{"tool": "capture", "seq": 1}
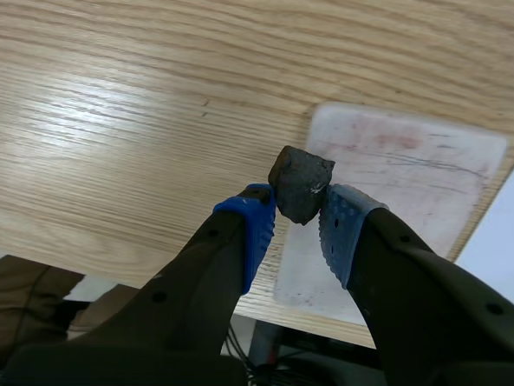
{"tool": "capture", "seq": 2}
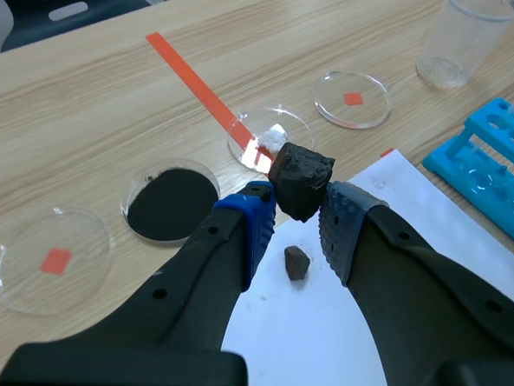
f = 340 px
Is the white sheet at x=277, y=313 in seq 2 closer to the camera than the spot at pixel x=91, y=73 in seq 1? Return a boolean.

False

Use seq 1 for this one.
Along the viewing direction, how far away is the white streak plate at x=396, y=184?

11.6cm.

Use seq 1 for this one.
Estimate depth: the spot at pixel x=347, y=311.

15.3cm.

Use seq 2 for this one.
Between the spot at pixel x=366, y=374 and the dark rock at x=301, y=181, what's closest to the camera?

The dark rock at x=301, y=181.

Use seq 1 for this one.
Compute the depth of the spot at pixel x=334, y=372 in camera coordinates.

44.1cm.

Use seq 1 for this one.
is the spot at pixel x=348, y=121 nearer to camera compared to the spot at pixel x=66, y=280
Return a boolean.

True

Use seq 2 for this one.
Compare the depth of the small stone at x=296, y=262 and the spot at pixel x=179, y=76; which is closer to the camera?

The small stone at x=296, y=262.

